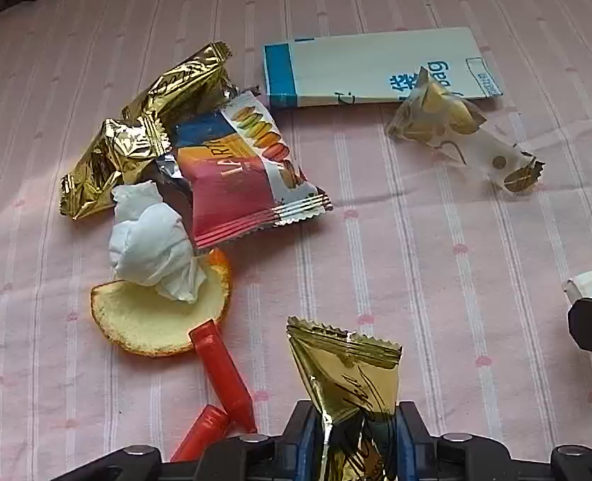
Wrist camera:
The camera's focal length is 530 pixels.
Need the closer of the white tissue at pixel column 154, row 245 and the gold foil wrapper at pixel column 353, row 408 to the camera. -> The gold foil wrapper
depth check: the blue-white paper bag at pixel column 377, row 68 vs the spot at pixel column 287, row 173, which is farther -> The blue-white paper bag at pixel column 377, row 68
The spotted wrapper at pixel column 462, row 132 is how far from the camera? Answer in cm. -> 22.2 centimeters
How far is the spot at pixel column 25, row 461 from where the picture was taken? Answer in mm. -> 205 millimeters
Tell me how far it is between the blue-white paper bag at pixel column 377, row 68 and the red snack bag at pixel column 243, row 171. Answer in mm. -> 106 millimeters
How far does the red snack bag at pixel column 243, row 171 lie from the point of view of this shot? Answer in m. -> 0.221 meters
